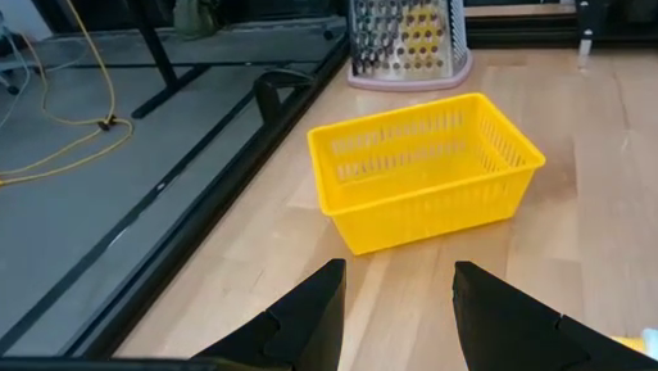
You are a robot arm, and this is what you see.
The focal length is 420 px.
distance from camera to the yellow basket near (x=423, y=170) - 370 mm
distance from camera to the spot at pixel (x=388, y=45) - 486 mm
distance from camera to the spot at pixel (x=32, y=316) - 1459 mm
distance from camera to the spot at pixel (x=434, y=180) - 367 mm
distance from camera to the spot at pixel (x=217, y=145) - 2149 mm
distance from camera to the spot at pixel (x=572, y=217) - 295 mm
